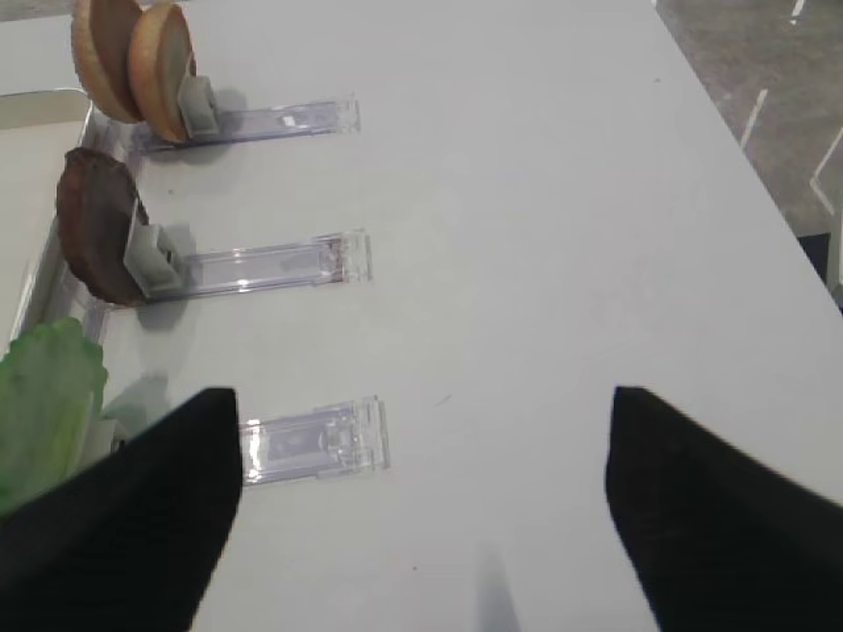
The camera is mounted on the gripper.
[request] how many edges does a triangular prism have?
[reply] A triangular prism has nine edges.
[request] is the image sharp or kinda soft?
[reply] It's a bit soft, with fine detail slightly smeared.
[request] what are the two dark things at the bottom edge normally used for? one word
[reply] Gripping
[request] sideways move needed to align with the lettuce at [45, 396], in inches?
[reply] left by 5.7
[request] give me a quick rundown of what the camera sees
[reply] A white tabletop with toy-like burger pieces lined up along the left: tan bun-like rounds, a dark brown patty and a leafy green piece. Clear plastic strips lie on the table next to them, and two dark gripper fingers poke in from the bottom. Grey floor shows past the table at the upper right.
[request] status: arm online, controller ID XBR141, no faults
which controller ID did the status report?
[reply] The controller ID is XBR141.
